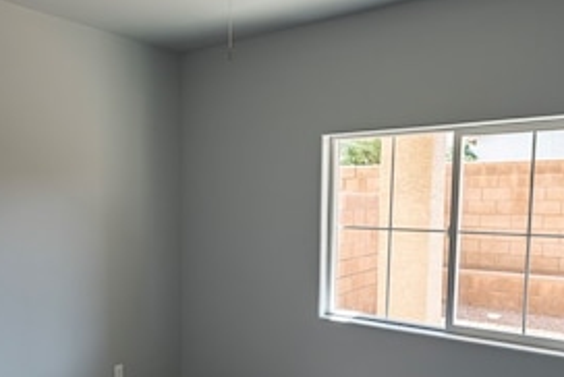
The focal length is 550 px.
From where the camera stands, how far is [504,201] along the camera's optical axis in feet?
9.85

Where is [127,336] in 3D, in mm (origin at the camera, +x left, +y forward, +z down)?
(1046, 3471, 997)

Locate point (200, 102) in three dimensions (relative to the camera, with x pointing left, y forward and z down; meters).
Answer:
(0.60, 3.86, -0.59)

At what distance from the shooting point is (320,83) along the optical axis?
3.42 metres

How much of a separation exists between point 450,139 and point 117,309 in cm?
219

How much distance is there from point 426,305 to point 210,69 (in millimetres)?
2039

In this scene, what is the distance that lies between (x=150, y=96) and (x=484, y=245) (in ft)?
7.27

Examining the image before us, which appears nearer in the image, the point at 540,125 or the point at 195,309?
the point at 540,125

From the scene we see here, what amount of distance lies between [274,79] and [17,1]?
62.1 inches

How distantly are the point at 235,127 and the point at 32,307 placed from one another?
1749 mm

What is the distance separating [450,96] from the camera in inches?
120

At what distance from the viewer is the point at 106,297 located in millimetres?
3326

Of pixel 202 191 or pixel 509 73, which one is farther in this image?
pixel 202 191

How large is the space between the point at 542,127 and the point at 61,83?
249 cm

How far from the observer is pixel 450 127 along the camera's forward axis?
306cm

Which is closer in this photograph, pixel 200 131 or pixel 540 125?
pixel 540 125

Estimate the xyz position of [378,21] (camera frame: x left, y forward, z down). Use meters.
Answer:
(-0.47, 3.24, -0.88)

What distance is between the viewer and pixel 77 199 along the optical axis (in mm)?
3142

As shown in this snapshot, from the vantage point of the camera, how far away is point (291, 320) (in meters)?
3.50

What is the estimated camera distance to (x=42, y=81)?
2940 mm

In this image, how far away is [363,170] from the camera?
344 centimetres
